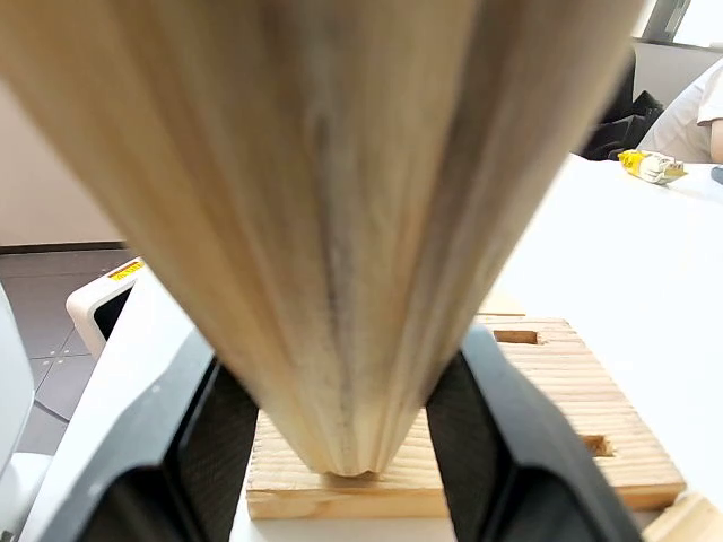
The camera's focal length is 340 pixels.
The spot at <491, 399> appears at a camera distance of 6.0 cm.
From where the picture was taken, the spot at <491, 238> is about 4.6 cm away.
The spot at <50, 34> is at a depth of 3.2 cm.
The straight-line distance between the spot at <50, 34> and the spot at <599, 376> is 24.3 cm.
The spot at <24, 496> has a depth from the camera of 16.8 cm.
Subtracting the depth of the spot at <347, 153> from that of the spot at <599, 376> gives 15.6 cm.
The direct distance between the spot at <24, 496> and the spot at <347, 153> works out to 24.3 cm.
